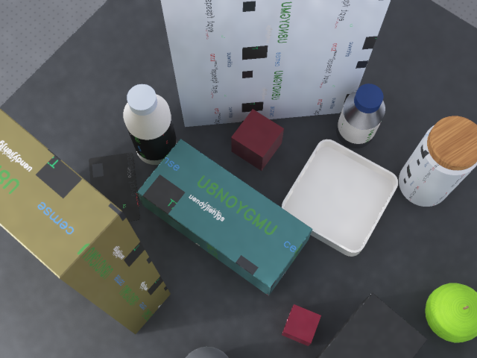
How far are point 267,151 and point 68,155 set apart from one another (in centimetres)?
24.4

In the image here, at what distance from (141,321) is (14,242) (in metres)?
0.182

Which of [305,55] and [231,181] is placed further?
[231,181]

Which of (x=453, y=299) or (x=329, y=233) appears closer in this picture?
(x=453, y=299)

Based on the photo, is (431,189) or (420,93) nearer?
(431,189)

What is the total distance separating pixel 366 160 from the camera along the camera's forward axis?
2.502 feet

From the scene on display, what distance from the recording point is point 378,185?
76.9 centimetres

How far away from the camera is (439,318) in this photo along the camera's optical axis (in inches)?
26.51

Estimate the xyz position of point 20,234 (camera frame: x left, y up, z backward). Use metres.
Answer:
(0.142, -0.036, -0.421)

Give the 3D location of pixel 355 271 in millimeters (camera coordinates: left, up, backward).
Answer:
(-134, -106, -738)

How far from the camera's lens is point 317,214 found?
29.82 inches

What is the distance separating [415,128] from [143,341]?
0.412 metres

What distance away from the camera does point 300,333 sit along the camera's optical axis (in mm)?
684

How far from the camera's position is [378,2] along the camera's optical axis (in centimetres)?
58.7

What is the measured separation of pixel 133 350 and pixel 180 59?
319 mm

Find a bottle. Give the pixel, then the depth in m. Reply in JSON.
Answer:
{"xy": [149, 124], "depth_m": 0.687}

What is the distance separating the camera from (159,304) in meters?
0.717

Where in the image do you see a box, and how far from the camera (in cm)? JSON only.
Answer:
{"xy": [224, 216], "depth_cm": 70.7}

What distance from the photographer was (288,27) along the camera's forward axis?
611 millimetres
